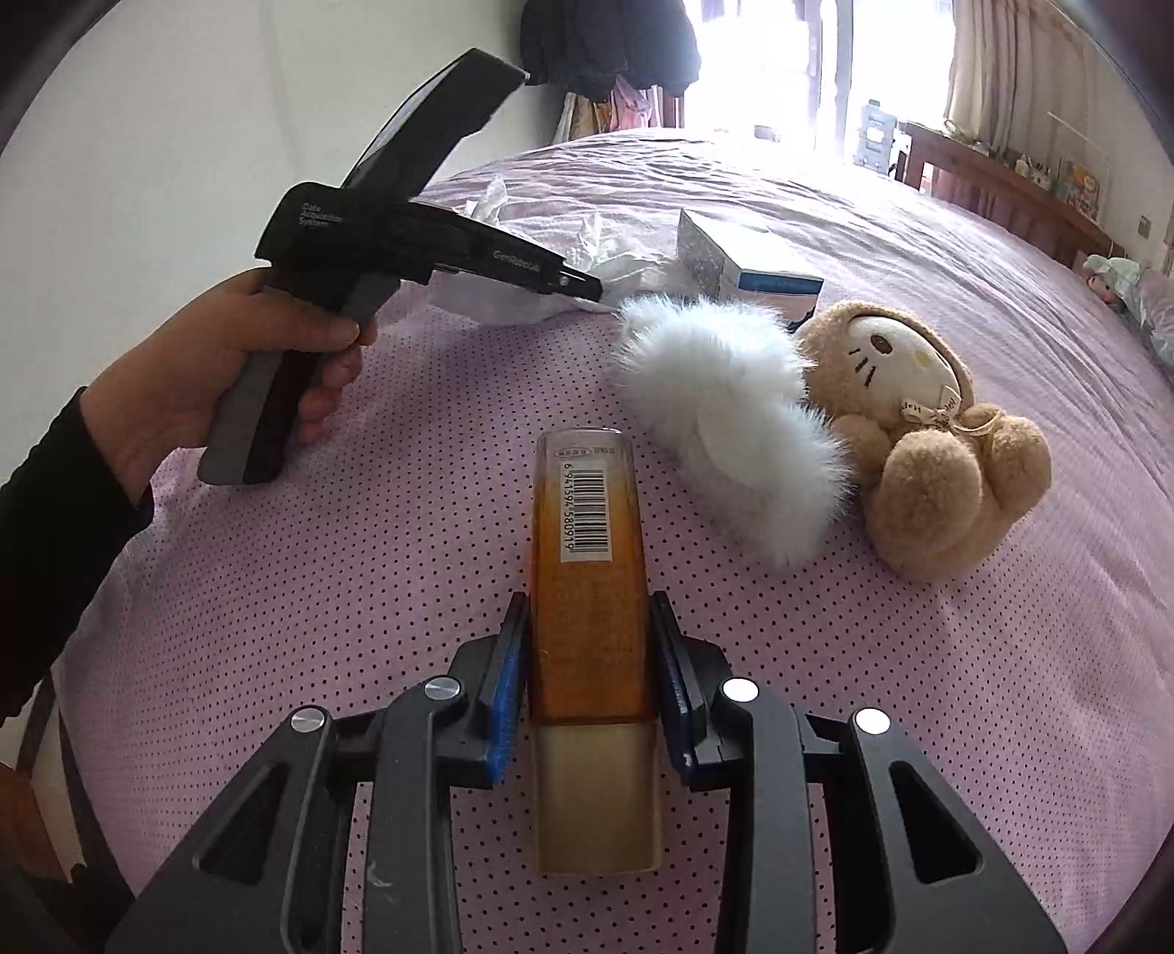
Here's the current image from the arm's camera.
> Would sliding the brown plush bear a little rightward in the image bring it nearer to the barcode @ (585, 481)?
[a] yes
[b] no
[b] no
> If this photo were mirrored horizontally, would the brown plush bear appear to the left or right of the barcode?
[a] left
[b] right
[a] left
